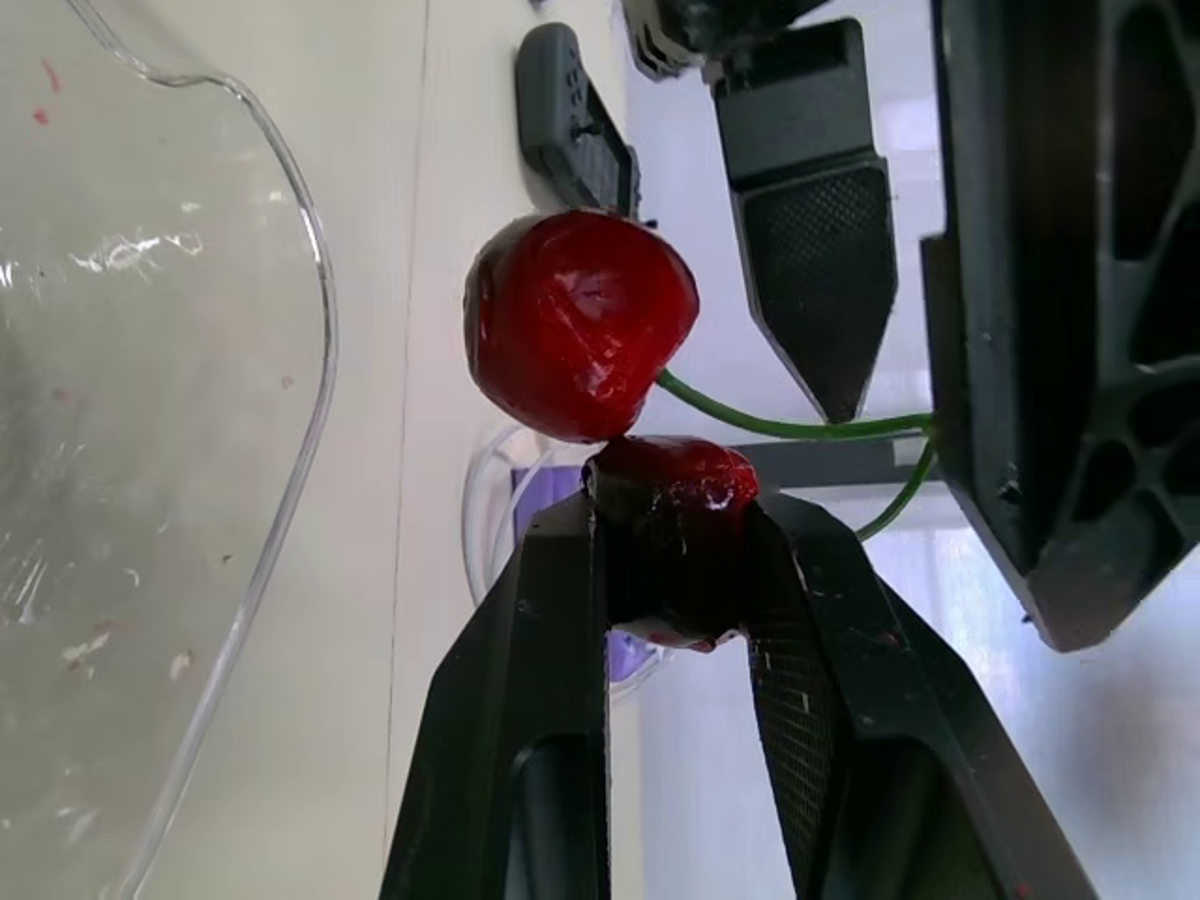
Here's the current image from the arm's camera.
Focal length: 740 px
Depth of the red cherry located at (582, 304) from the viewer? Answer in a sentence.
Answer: The range from the camera to the red cherry located at (582, 304) is 8.6 cm.
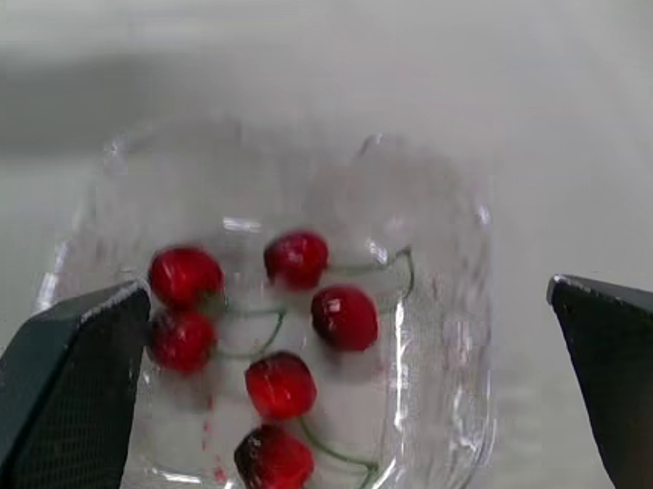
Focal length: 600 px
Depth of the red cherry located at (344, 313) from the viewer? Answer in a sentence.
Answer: The range from the camera to the red cherry located at (344, 313) is 26.6 cm.
